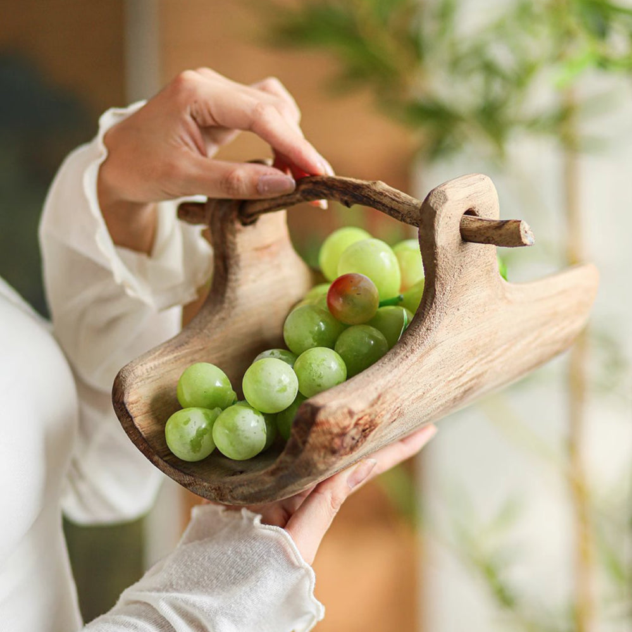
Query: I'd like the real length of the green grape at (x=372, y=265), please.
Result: 2.7 centimeters
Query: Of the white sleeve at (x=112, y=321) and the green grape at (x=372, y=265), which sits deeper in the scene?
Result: The white sleeve
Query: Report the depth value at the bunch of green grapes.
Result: 40.4 centimeters
